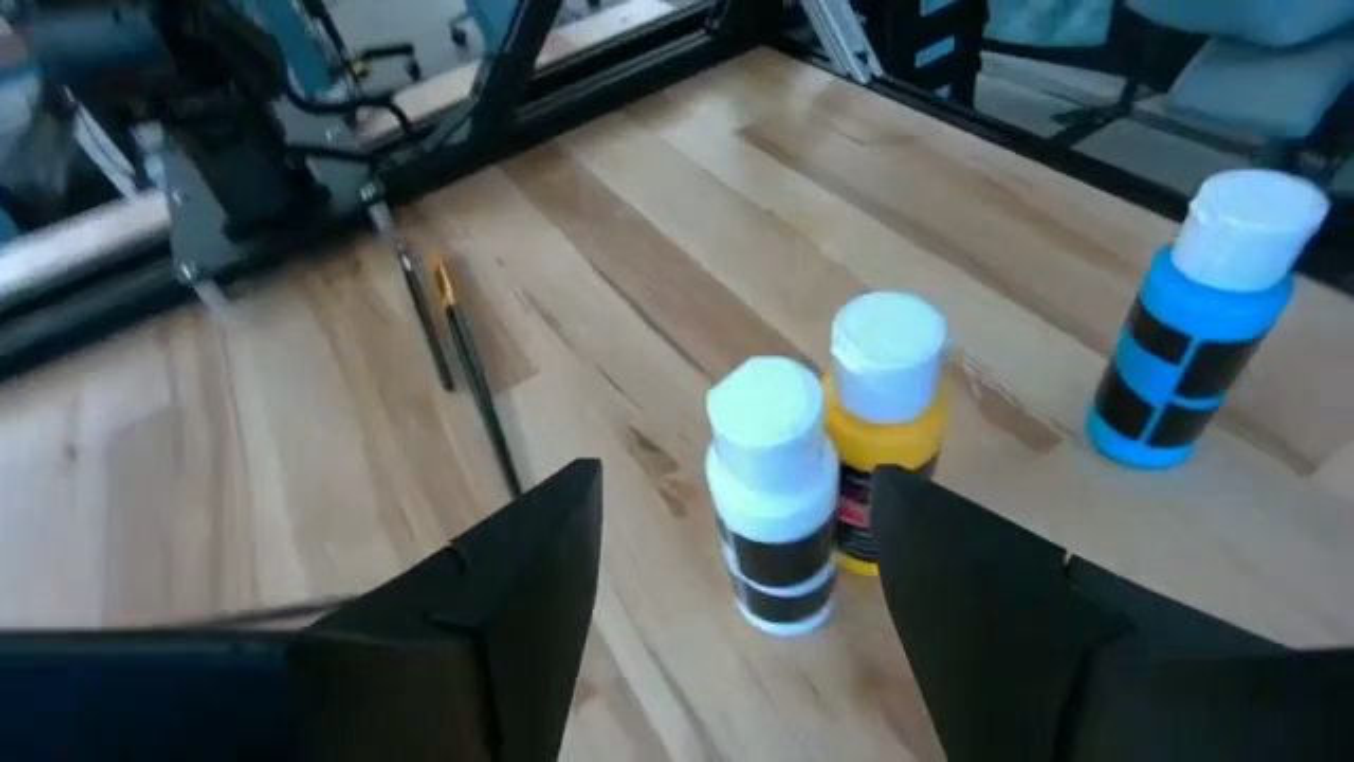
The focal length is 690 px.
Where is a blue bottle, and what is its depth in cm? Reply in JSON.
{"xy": [1215, 293], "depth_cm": 18.4}
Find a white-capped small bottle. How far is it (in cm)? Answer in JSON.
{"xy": [769, 456], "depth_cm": 15.4}
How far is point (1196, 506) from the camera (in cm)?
22.5
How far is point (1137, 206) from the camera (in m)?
0.330
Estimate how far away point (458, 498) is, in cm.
27.8
